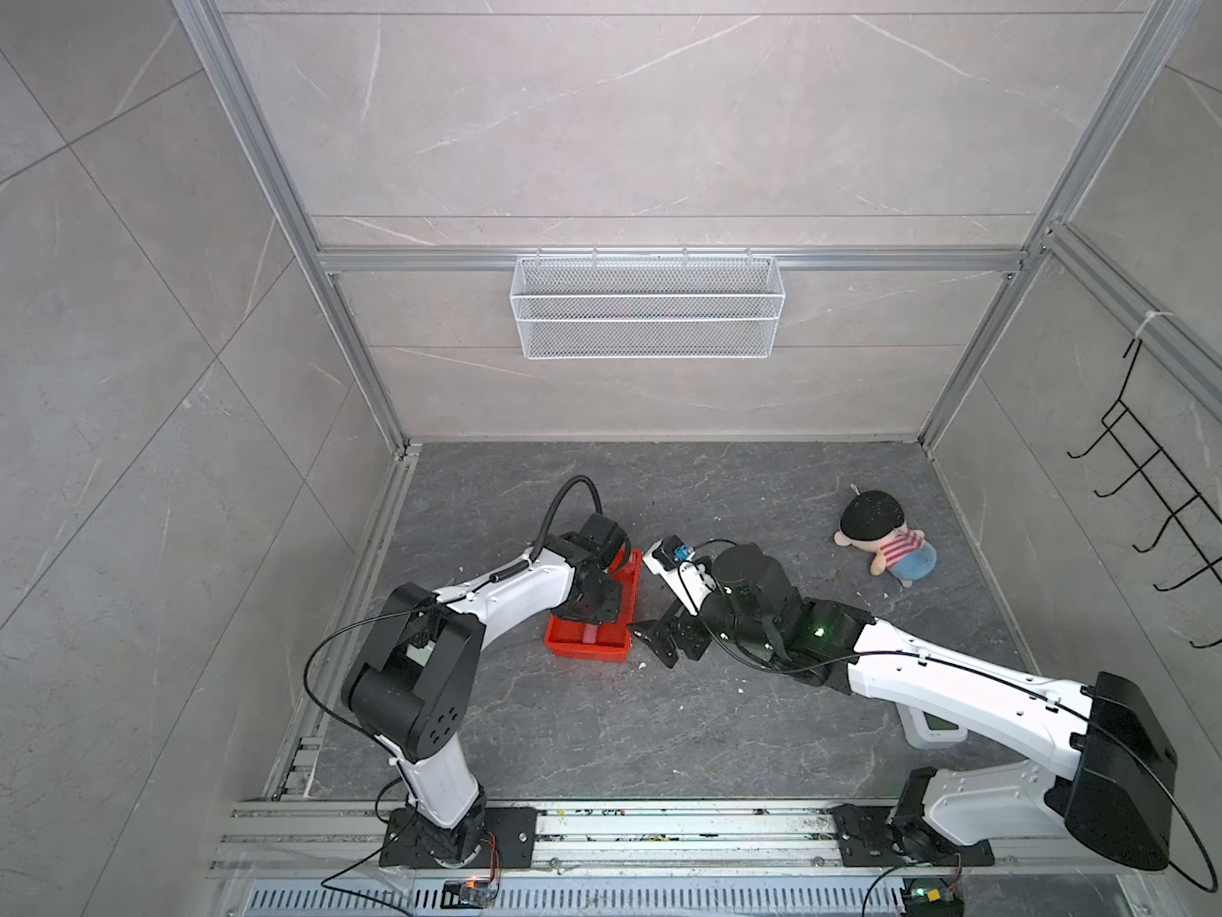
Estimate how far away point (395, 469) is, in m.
1.25
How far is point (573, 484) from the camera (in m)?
0.77
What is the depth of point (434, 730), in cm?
47.8
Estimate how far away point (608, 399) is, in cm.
119.0
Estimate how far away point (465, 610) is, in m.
0.51
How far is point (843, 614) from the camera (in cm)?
56.9
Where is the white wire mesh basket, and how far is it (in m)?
(740, 316), 0.900 m
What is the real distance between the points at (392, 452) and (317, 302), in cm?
37.9
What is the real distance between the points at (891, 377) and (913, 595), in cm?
45.2
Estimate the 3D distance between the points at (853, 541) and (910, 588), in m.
0.13
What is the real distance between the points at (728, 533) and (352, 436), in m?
0.76
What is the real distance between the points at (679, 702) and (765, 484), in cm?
49.1
